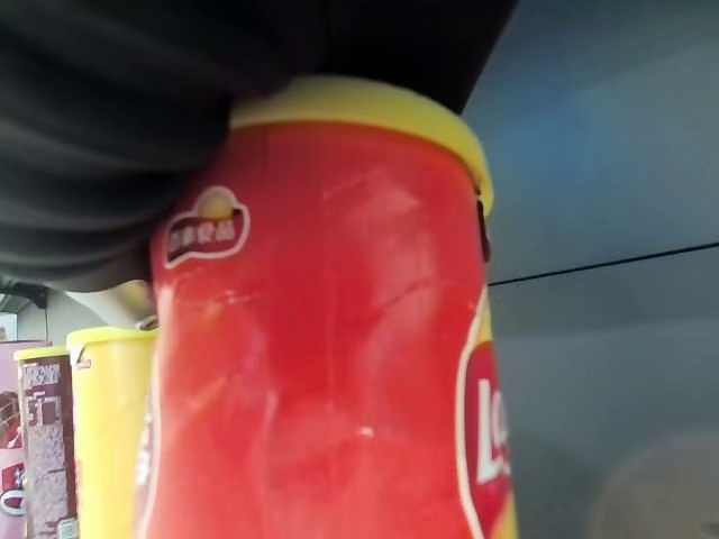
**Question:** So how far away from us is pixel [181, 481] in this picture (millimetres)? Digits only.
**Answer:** 63

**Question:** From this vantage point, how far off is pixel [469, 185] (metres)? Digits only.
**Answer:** 0.08

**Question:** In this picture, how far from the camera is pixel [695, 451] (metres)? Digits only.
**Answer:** 0.18

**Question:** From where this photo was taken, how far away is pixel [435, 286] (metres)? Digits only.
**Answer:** 0.07

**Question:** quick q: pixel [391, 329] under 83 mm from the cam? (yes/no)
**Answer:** yes

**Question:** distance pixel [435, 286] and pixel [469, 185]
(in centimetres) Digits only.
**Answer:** 3

